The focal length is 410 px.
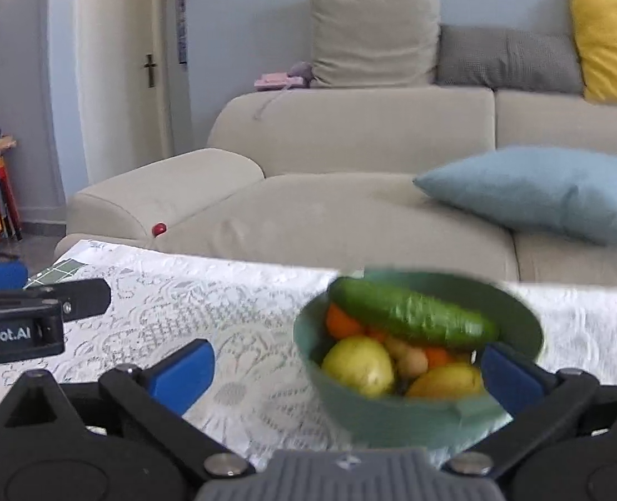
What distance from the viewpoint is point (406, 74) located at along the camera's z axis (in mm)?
1257

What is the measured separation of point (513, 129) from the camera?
3.654 feet

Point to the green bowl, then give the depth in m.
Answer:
(384, 419), 0.245 m

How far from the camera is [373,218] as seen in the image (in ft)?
2.600

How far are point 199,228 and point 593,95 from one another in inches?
47.26

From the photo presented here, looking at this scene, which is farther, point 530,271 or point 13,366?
point 530,271

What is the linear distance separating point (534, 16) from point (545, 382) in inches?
58.88

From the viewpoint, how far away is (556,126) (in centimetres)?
105.9

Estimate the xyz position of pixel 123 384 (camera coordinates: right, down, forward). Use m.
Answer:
(-0.041, 0.029, 0.082)

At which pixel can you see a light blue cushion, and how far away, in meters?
[540,191], 0.639 meters

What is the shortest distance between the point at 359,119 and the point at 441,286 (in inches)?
39.04

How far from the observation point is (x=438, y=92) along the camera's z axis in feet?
3.956

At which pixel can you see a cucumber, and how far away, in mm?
[412,316], 321 mm

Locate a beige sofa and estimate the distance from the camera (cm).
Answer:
[356, 121], 127.8 cm

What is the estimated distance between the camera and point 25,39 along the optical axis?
6.239ft

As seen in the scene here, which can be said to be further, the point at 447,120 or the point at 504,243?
the point at 447,120

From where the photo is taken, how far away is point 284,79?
1.434 metres

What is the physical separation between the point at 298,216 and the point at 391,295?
1.735 ft

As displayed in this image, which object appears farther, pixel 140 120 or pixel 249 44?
pixel 140 120

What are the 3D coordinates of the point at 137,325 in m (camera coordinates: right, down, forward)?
(-0.222, 0.096, 0.501)

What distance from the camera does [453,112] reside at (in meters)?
1.175
